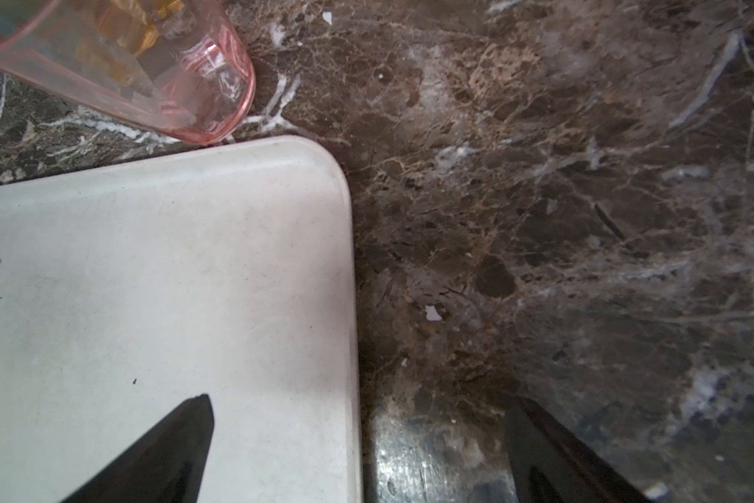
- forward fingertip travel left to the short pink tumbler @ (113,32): 55 millimeters
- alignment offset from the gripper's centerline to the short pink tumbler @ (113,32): Left by 81 millimeters, then up by 100 millimeters
